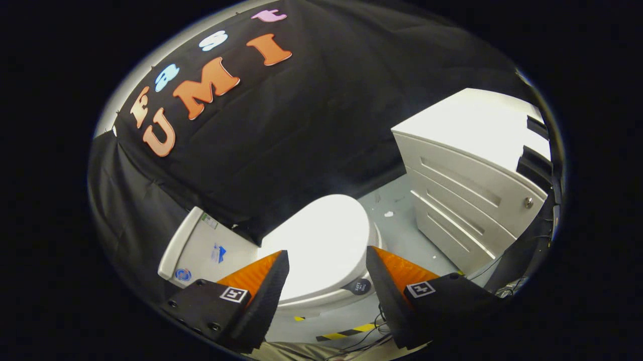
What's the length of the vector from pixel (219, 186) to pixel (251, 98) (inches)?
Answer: 28.2 inches
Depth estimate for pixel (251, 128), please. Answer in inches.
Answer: 32.7 inches
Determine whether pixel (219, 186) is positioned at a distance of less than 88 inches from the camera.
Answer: Yes
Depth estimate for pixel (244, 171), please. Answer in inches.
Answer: 38.2 inches
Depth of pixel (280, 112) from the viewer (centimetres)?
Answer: 82.0 centimetres
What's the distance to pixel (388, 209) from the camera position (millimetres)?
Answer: 961 millimetres
